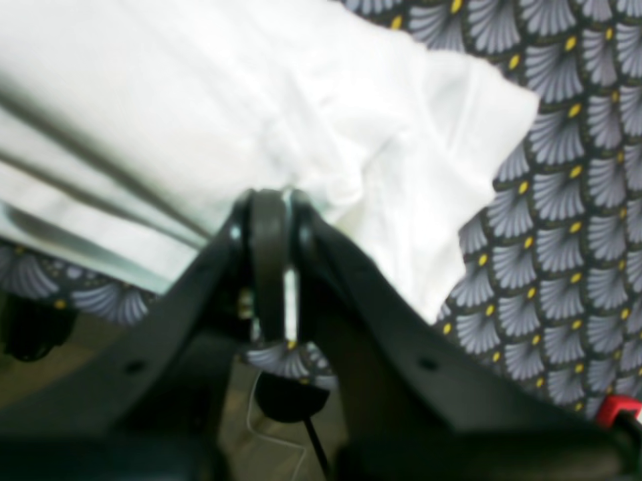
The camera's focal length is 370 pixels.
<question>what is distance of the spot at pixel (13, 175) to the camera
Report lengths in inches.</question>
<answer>4.4 inches.</answer>
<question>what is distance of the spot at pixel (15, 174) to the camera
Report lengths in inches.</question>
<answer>4.4 inches.</answer>
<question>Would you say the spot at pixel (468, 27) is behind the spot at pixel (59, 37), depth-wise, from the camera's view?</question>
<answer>Yep.</answer>
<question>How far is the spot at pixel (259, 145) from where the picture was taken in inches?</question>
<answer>5.0 inches.</answer>
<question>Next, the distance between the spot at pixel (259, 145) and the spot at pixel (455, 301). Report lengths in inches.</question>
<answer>5.0 inches.</answer>
